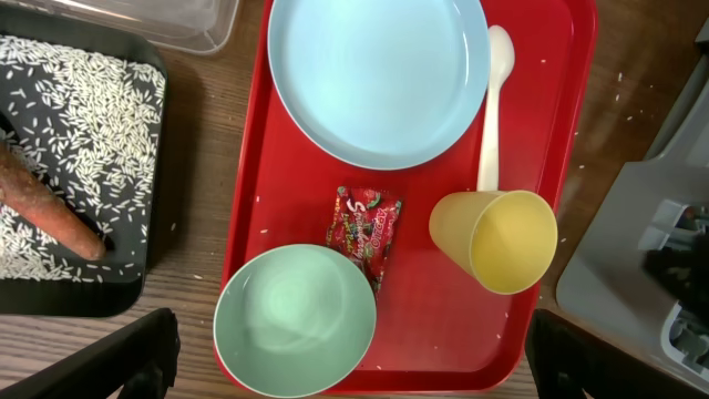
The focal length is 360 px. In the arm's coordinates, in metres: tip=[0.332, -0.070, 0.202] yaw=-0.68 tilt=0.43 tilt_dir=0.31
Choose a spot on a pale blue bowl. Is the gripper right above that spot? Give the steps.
Pale blue bowl: at (380, 61)
Going straight down, the gripper lands at: (290, 215)
Offset right in the picture ≈ 0.074 m
Offset up in the picture ≈ 0.129 m
Picture right, in the arm's axes = (cos(yaw), sin(yaw)) = (cos(-0.68), sin(-0.68)) = (0.778, -0.629)
Picture up, in the arm's axes = (-sin(yaw), cos(yaw)) = (0.629, 0.778)
Move = offset right × picture right + offset up × picture up = 0.074 × (0.778, -0.629) + 0.129 × (0.629, 0.778) = (0.139, 0.054) m
Goal = tip + move = (0.332, -0.070) + (0.139, 0.054) = (0.471, -0.016) m
Length of the move = √(0.139² + 0.054²) = 0.149 m
Lined up (within 0.02 m)? 0.149 ≥ 0.02, so no
